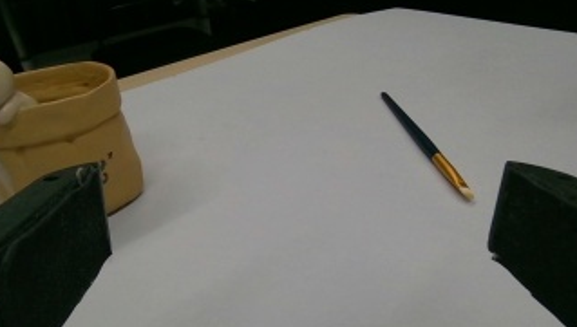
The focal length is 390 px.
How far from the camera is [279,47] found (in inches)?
19.30

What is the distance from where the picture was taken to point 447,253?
198 millimetres

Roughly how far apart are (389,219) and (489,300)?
0.209 feet

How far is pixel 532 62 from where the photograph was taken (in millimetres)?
408

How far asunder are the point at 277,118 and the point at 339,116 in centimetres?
5.1

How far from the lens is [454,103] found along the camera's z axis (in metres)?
0.340

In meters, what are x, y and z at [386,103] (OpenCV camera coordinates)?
(0.083, -0.051, 0.341)

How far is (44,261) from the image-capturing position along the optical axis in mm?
61

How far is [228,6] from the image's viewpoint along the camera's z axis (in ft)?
5.607

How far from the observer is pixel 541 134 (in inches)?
11.42

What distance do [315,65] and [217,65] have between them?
0.366 ft

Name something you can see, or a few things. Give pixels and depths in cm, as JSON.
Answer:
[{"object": "paintbrush", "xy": [427, 147], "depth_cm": 27.2}]

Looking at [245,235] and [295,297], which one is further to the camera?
[245,235]

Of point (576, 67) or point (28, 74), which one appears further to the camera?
point (576, 67)

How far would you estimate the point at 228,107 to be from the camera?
0.355 meters

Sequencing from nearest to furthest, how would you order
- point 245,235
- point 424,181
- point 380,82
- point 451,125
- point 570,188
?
1. point 570,188
2. point 245,235
3. point 424,181
4. point 451,125
5. point 380,82

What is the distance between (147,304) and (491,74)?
0.366 m

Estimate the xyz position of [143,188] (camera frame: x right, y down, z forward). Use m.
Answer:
(-0.096, 0.017, 0.256)
